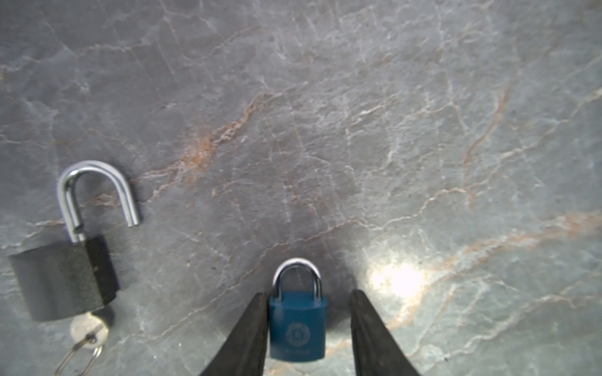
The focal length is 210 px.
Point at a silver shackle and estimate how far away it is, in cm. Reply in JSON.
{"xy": [86, 166], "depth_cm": 8.6}
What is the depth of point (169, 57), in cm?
8.5
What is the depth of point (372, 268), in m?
0.10
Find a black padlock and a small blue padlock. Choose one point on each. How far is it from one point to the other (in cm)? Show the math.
Black padlock: pixel (66, 274), depth ≈ 8.8 cm
Small blue padlock: pixel (298, 308), depth ≈ 8.7 cm
Difference in the image plane ≈ 9.8 cm
Depth difference = 8.8 − 8.7 = 0.1 cm
Straight-line distance = √(difference in the image plane² + depth difference²) = √(9.8² + 0.1²) = 9.8 cm
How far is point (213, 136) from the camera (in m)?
0.09
